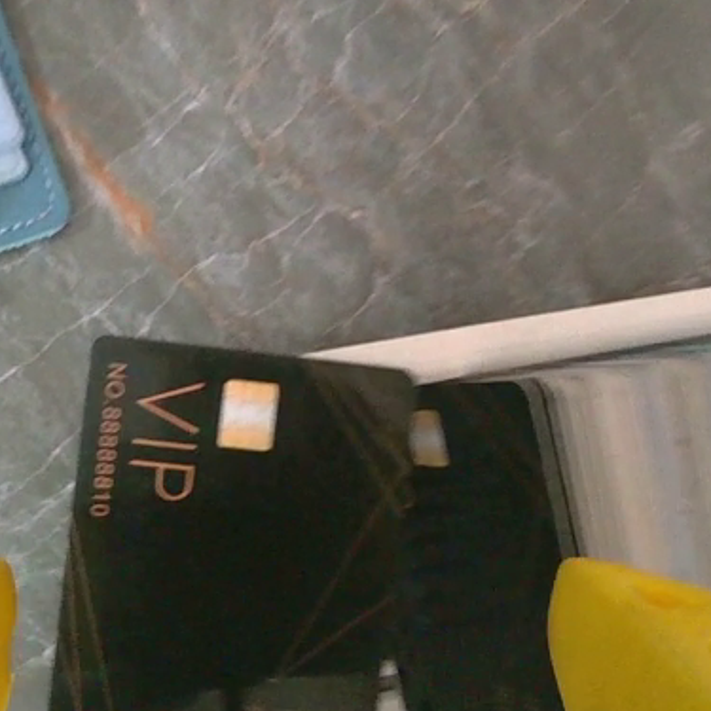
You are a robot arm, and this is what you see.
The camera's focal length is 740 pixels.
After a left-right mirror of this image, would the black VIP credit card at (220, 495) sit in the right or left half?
right
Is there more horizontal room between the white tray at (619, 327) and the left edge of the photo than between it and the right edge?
yes
